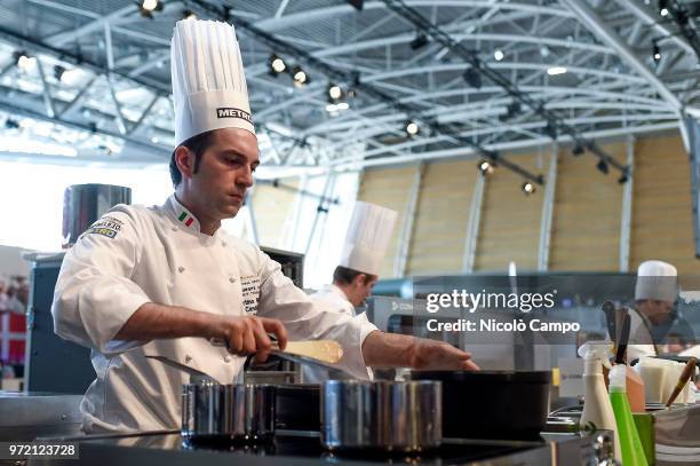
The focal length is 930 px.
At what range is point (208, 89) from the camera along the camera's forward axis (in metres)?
2.26

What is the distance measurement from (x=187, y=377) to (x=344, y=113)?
14.1 metres

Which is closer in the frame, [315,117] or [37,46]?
[37,46]

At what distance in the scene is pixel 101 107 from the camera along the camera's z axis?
1530 centimetres

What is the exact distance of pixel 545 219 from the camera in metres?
16.2

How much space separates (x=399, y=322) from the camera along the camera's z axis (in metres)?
4.67

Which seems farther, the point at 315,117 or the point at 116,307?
the point at 315,117

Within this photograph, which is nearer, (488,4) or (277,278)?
(277,278)

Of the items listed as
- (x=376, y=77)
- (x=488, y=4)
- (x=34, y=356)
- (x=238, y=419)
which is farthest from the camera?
(x=376, y=77)

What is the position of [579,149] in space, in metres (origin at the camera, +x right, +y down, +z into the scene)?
(3.68, -1.34, 14.98)

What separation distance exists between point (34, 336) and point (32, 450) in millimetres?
1910

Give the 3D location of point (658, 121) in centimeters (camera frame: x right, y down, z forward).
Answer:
(523, -188, 1585)

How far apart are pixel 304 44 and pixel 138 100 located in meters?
4.24

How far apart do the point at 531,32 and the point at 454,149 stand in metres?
5.24

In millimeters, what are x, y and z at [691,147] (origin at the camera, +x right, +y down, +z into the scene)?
(3203, -805, 8758)

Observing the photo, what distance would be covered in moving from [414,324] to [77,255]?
2.70 metres

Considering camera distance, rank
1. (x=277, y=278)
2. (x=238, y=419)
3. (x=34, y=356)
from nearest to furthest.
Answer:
(x=238, y=419), (x=277, y=278), (x=34, y=356)

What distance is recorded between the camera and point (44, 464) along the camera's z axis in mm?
1489

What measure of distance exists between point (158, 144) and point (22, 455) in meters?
13.7

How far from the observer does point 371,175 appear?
59.8 feet

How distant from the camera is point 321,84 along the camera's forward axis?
13.9 m

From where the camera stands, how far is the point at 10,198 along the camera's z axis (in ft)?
42.4

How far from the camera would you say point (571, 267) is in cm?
1592
